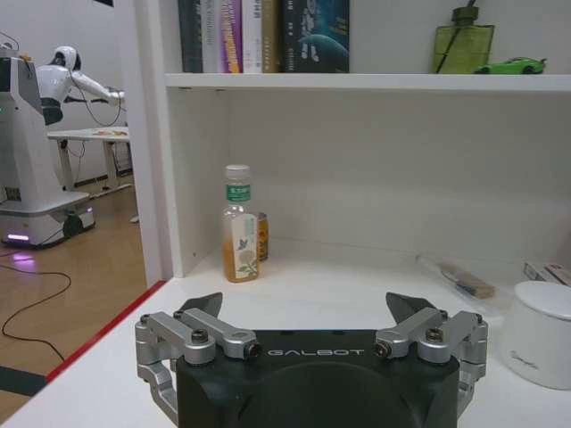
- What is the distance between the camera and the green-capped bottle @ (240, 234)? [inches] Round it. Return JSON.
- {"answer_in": 23}
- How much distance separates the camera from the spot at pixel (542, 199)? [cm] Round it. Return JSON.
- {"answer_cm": 67}
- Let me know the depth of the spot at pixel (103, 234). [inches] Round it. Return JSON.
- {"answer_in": 110}
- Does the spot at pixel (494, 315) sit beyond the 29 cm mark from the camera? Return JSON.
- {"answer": true}
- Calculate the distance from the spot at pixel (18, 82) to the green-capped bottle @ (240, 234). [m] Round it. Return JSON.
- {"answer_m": 2.51}
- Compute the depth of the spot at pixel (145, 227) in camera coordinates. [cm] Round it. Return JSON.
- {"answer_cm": 90}
